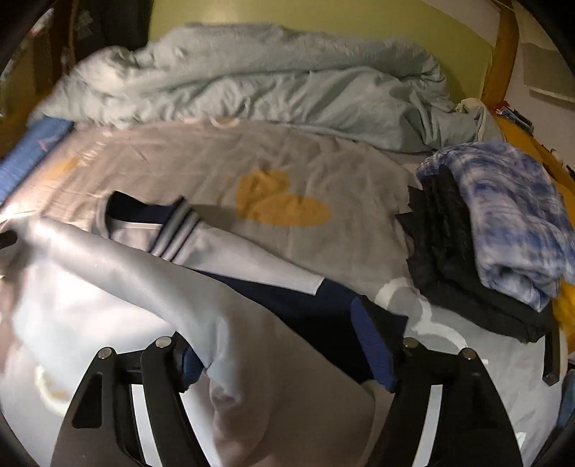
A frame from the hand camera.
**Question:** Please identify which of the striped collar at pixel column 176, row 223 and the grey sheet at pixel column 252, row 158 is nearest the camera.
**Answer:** The striped collar

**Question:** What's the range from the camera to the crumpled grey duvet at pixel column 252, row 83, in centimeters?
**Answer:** Roughly 39.2 centimeters

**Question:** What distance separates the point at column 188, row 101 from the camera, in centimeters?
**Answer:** Roughly 41.7 centimeters

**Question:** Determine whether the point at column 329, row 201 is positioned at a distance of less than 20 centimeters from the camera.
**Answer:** No

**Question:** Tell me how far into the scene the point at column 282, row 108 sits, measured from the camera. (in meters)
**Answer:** Roughly 0.407 meters

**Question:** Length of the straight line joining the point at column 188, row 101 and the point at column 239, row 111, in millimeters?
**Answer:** Roughly 141 millimeters

